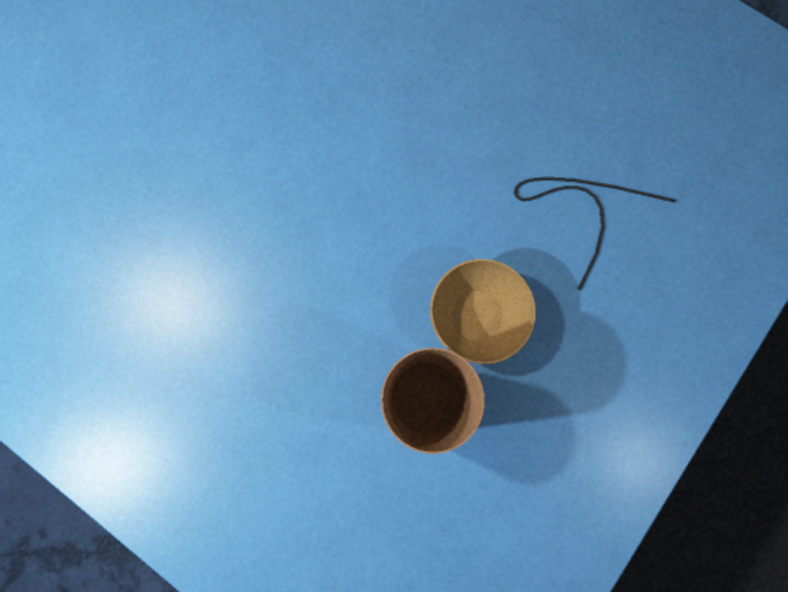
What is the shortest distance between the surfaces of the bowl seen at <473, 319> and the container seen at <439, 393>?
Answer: ~0.010 meters.
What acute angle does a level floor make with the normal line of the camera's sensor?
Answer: ~81°.
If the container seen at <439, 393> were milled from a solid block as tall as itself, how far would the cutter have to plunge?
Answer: ~0.137 meters.
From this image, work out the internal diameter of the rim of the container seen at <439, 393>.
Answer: ~0.089 meters.
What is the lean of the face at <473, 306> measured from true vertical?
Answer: ~90°.
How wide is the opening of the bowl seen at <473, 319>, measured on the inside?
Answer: ~0.107 meters.
